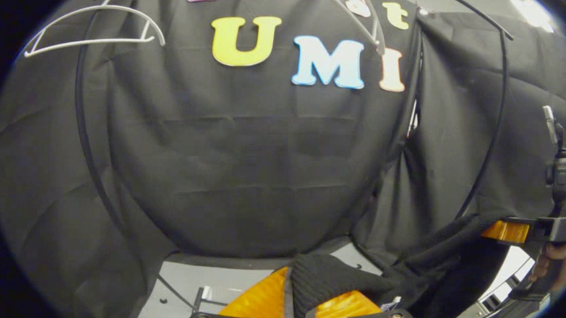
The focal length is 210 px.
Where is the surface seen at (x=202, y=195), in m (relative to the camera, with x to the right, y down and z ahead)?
(-0.440, 0.221, 1.059)

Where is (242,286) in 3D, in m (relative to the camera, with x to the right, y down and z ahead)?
(-0.264, 0.879, 1.029)

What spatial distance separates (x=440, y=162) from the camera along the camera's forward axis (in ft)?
3.09

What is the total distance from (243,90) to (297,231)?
3.252ft

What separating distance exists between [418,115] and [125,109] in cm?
168.7

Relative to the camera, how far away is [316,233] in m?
1.30

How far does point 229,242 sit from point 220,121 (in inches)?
34.00

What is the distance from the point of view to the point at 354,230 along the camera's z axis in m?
1.38

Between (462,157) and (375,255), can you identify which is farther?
(375,255)

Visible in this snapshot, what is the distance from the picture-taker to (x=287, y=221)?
121.5 cm

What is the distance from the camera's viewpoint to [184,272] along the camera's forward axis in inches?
43.86

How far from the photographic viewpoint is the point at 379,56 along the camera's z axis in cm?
97.9

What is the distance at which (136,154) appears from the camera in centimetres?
91.0

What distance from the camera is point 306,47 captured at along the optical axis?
2.966 ft

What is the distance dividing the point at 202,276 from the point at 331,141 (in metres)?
1.27

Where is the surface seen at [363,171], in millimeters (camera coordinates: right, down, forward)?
(483, 83, 1185)

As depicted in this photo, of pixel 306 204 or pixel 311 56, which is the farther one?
pixel 306 204

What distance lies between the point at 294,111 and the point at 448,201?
1026 millimetres

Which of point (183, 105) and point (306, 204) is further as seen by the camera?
point (306, 204)

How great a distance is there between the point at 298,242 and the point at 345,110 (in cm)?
99.1

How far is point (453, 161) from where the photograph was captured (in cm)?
88.4
